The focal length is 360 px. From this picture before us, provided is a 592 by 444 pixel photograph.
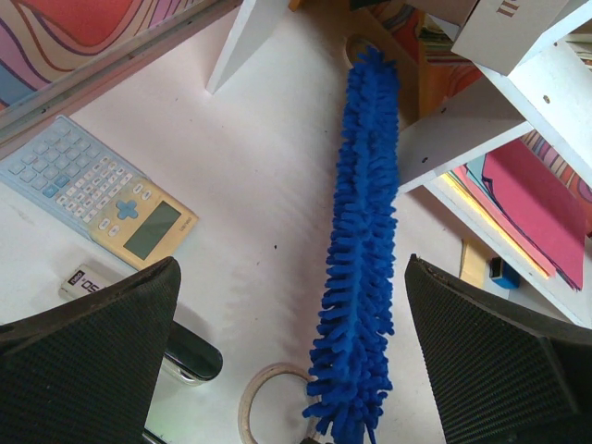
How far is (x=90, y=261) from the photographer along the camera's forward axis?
0.327 metres

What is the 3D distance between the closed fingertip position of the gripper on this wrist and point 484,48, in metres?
0.211

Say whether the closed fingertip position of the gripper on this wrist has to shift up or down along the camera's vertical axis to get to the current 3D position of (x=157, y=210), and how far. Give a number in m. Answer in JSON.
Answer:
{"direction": "up", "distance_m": 0.029}

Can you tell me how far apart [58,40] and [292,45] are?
30.0 cm

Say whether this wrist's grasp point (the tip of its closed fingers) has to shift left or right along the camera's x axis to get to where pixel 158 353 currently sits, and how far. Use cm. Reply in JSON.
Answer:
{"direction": "left", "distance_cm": 4.6}

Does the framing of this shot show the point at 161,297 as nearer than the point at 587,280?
Yes

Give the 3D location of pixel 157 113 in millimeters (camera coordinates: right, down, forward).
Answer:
(-154, -121, 402)

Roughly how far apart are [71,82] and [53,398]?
1.446 ft

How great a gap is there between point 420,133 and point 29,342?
481 mm

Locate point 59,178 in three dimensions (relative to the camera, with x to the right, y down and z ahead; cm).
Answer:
(-21.2, -3.8, 32.2)

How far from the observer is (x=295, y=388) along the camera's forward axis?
382mm

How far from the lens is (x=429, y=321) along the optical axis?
0.401 feet

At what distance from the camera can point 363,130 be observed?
41.4 cm

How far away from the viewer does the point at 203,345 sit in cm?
29.8

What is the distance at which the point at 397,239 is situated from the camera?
0.517m

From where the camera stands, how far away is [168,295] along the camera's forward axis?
136 mm

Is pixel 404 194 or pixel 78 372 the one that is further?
pixel 404 194

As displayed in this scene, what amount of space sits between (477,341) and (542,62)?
338 mm

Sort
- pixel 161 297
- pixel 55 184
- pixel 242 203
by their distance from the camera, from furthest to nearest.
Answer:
pixel 242 203
pixel 55 184
pixel 161 297

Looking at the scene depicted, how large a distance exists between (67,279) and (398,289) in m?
0.383

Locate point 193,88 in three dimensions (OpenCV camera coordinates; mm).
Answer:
(-123, -160, 433)

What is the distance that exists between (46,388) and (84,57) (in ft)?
1.465

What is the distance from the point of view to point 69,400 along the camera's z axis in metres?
0.077

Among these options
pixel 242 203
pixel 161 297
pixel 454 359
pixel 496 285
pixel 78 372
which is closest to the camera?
pixel 78 372

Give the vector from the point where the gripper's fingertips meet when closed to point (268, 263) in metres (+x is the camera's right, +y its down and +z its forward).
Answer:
(-0.029, 0.029, 0.262)

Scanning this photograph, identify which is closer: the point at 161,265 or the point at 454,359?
the point at 454,359

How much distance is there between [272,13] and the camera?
422mm
